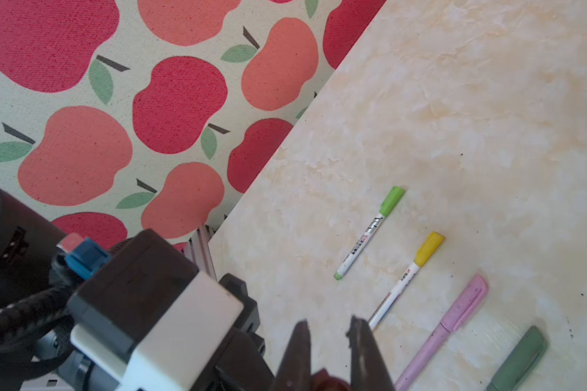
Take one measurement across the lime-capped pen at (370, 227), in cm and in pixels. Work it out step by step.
Real size ≈ 14.0 cm
Opposite edges: (335, 277), (400, 187)
Apparent size = √((400 − 335)² + (277 − 187)²) = 111 px
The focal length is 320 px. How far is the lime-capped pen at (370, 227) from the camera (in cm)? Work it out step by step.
Distance from the camera = focal length × real size ÷ apparent size = 320 × 14.0 ÷ 111 = 40.4 cm
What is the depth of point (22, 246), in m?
0.141
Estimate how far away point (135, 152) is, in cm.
59.0
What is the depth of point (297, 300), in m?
0.458
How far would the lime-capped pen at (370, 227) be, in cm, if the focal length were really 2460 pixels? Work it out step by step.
Distance from the camera = focal length × real size ÷ apparent size = 2460 × 14.0 ÷ 111 = 310.3 cm
